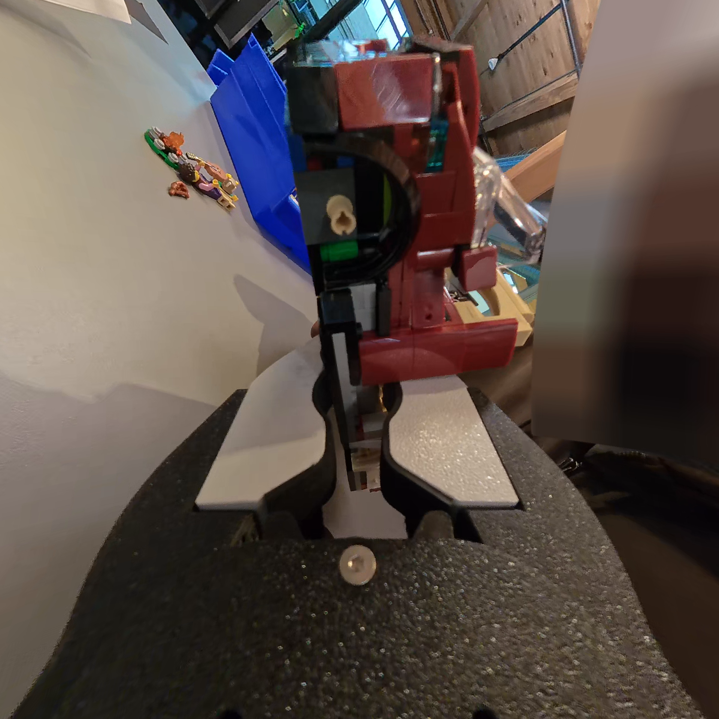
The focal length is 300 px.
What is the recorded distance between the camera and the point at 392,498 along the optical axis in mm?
76

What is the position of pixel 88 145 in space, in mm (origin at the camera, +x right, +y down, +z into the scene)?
(-161, -127, 179)

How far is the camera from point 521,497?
0.064 metres

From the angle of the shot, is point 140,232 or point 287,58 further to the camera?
point 140,232

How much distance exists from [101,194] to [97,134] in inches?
2.38

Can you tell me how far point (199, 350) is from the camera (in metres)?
0.172

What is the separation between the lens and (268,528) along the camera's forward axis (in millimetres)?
58

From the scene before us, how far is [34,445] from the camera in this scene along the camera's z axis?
0.092m

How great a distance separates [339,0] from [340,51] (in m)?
1.657

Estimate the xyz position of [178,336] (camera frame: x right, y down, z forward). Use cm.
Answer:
(-9.8, -1.2, 16.3)

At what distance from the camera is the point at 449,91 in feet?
0.210

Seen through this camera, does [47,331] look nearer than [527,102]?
Yes

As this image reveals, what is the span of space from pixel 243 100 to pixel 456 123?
0.485 meters

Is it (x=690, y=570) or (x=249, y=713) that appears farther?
(x=690, y=570)

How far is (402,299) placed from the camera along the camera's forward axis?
0.274 ft

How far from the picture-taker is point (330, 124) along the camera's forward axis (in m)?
0.061

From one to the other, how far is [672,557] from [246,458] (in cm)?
28.6
